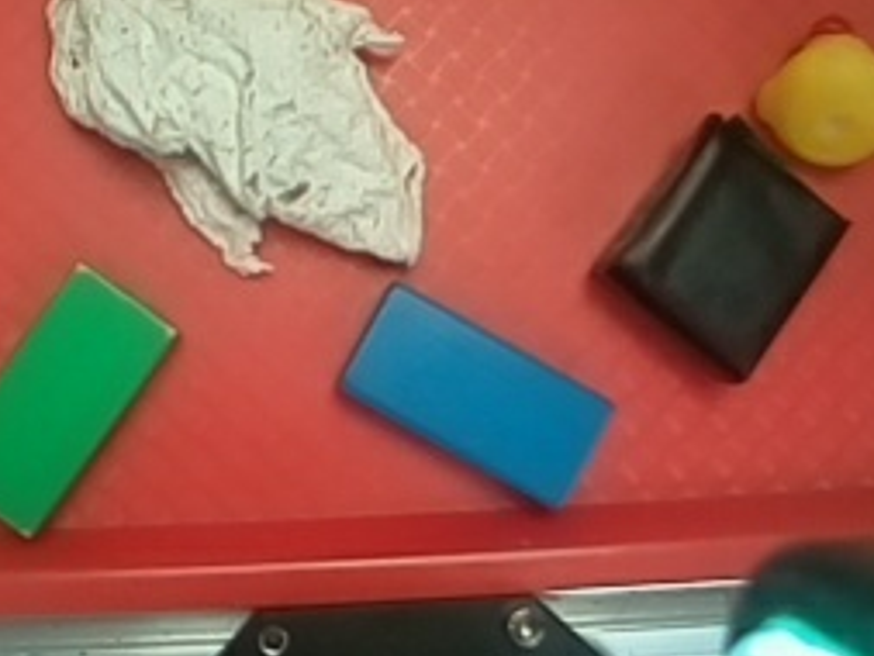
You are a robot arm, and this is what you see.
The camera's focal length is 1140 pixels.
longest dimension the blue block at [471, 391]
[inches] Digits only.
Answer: 2.4
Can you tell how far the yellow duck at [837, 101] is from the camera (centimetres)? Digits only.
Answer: 27.6
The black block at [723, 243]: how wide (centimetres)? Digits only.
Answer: 4.3
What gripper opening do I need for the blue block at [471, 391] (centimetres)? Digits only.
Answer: 3.1
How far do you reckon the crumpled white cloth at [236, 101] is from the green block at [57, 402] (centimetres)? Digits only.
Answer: 8.3
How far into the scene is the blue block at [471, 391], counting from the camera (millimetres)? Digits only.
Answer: 273
